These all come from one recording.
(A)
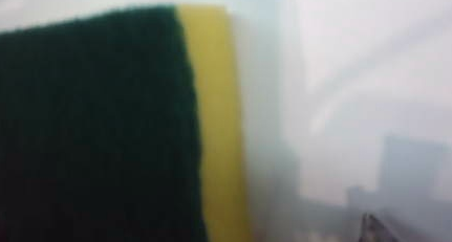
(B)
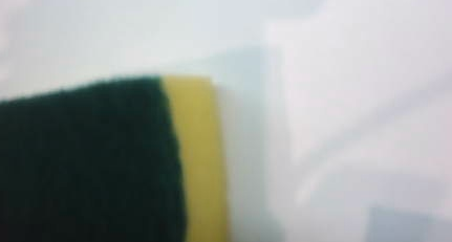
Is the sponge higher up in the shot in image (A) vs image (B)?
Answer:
yes
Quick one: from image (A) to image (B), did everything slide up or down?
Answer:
down
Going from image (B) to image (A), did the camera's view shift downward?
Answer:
yes
